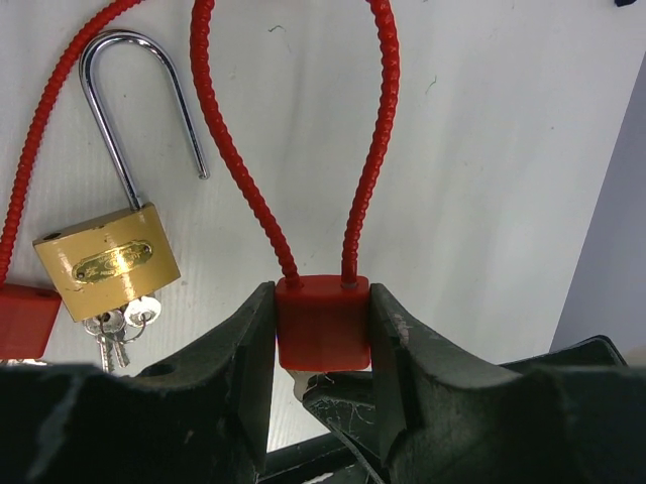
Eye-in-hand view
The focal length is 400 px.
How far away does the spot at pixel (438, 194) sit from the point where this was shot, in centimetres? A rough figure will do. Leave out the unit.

35

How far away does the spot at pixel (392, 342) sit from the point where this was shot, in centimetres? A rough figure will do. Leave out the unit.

9

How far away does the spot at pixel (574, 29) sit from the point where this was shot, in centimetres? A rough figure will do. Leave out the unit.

39

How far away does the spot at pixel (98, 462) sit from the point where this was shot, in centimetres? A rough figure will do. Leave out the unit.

4

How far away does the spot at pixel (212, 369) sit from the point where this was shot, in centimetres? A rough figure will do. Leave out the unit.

7

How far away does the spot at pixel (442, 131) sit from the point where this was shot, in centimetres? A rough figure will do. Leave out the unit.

33

